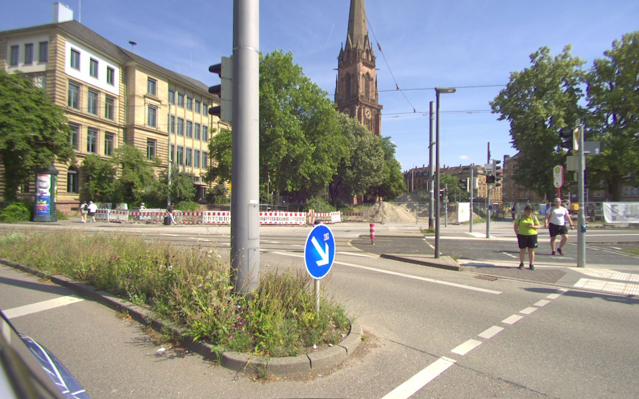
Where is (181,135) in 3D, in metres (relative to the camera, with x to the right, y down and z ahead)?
(-20.58, -9.44, 51.53)

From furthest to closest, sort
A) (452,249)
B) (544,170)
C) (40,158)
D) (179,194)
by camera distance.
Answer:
1. (544,170)
2. (179,194)
3. (40,158)
4. (452,249)

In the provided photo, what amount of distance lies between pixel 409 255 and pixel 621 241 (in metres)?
11.3

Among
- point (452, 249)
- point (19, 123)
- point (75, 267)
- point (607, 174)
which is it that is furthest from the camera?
point (607, 174)

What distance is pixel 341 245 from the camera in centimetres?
1304

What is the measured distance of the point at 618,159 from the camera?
1461 inches

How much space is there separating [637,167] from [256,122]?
153ft

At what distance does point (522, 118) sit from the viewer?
39.1 m

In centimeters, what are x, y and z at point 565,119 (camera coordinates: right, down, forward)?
(2864, -876, 3790)

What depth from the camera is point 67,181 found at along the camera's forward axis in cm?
3611

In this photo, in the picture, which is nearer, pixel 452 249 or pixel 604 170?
pixel 452 249

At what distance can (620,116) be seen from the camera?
42478mm

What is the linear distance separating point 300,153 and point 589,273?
107 ft

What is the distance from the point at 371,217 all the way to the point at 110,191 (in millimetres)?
29197

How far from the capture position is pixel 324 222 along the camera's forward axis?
3625mm

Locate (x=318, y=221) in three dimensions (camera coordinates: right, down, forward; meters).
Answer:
(0.04, 0.25, 3.66)

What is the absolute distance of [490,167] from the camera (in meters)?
15.9

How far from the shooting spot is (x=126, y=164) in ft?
123

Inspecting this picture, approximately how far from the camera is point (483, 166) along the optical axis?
15.7 meters

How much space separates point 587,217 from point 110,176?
44423mm

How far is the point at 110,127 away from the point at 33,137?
53.7 feet

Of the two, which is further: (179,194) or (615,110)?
(615,110)

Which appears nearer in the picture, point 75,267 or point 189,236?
point 75,267
